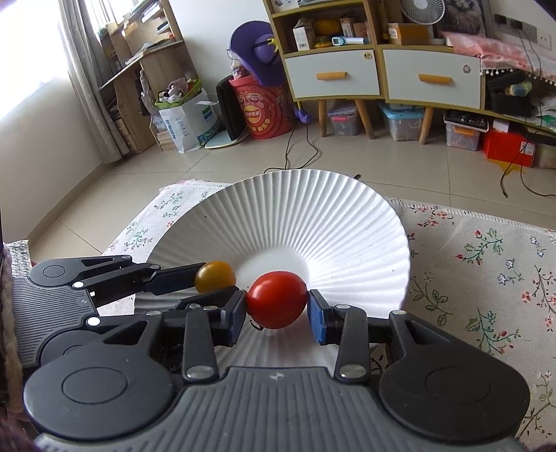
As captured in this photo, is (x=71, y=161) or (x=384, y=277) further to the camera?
(x=71, y=161)

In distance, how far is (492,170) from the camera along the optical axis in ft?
2.15

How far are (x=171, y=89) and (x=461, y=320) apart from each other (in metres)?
1.53

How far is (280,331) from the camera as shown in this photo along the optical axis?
0.16 metres

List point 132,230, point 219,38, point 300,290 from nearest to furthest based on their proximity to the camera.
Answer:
point 300,290 → point 132,230 → point 219,38

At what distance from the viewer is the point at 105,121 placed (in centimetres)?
158.3

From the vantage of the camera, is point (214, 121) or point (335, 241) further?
point (214, 121)

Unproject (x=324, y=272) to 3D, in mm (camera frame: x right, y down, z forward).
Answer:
(36, 27, 186)

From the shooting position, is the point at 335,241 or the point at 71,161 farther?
the point at 71,161

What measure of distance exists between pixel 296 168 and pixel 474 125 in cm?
71.5

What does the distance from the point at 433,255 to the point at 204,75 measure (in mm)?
1653

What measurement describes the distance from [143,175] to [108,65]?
126.0 centimetres

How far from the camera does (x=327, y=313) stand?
99 millimetres

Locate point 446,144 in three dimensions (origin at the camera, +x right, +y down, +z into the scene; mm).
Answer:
(677, -365, 821)

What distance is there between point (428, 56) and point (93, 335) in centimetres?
99.2

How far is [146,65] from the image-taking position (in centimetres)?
114.9

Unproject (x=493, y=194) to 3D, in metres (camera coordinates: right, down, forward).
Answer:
(0.682, -0.132, 0.590)

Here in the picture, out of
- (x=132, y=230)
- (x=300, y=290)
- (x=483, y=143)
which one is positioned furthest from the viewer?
(x=483, y=143)

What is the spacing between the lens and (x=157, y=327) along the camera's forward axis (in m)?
0.08

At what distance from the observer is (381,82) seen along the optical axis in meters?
0.74

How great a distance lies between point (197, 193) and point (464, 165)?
0.88 meters

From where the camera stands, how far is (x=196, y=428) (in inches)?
1.47

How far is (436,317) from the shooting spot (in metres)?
0.15
